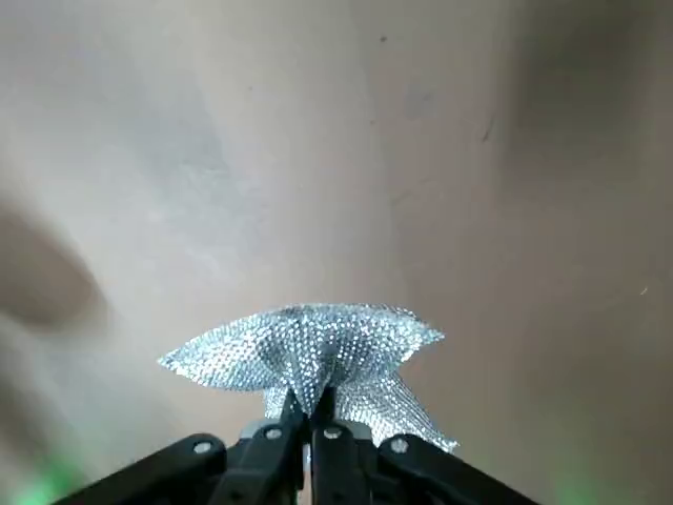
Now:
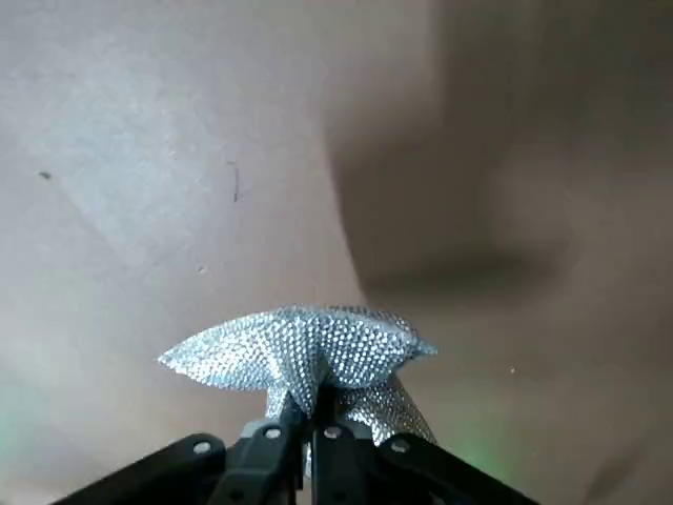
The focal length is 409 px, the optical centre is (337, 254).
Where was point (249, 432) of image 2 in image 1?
on the gripper
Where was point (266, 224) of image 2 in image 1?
[495, 161]
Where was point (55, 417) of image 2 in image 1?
hidden
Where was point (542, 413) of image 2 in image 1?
[657, 351]
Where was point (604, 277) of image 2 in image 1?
out of view
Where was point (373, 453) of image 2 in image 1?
on the gripper
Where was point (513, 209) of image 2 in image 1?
[653, 151]
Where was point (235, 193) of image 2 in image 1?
[483, 137]
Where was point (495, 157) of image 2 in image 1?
[646, 114]
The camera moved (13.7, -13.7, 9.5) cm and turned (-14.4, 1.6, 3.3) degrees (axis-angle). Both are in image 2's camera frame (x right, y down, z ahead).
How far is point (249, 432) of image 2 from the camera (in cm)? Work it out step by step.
In image 1: it moves with the camera, so can't triangulate
Depth by eye ~ 11.0 cm
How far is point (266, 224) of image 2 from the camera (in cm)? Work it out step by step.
In image 1: (495, 161)
Lens distortion: small
With the camera's turn undone = (495, 161) rotated by (14.4, -1.6, -3.3) degrees = (488, 36)
Parallax in x = 488 - 266 = 222 px
Pixels from centre = 488 - 337 = 151 px
Depth = (focal length * move right - pixels from centre * move ahead) / parallax = (409 * 13.7 - 151 * 9.5) / 222 = (5603.3 - 1434.5) / 222 = 4168.8 / 222 = 18.8 cm
